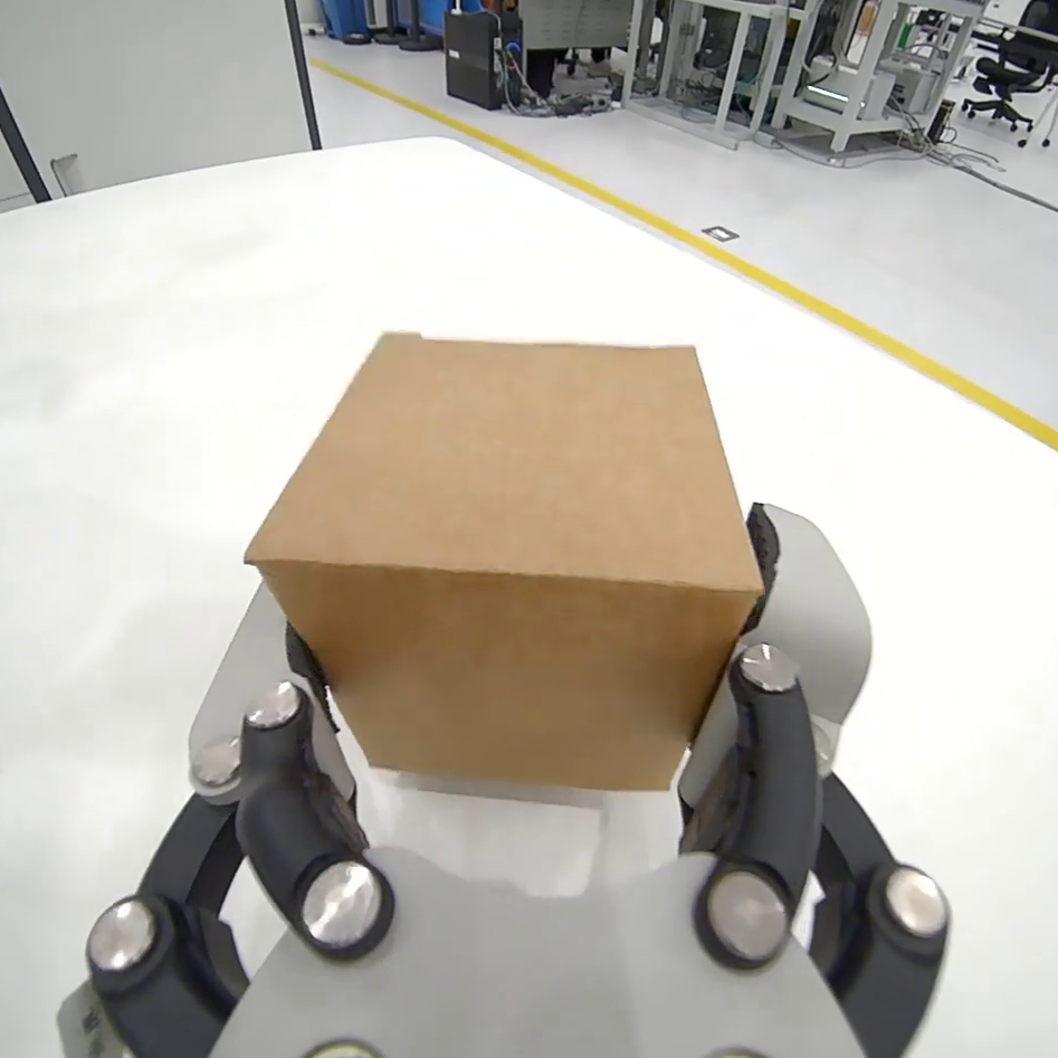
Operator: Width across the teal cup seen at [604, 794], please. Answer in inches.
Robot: This image doesn't seem to have a teal cup in it.
